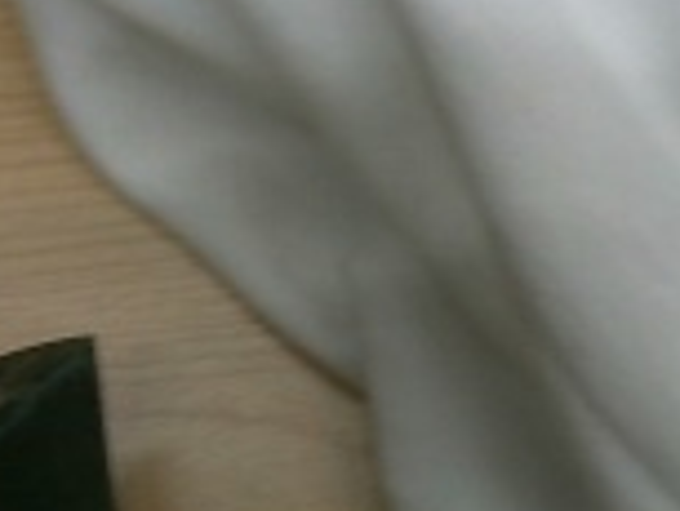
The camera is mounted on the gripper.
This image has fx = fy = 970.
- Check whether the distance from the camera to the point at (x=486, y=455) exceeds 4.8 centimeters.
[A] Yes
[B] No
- A
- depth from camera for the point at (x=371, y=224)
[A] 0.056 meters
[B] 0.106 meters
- B
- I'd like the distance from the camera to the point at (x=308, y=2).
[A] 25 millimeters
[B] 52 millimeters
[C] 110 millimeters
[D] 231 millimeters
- C
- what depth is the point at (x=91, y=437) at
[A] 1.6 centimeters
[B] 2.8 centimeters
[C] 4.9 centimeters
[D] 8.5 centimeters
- D
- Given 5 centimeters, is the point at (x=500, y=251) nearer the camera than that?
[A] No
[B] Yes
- A
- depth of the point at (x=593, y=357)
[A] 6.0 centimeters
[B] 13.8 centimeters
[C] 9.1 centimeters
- C
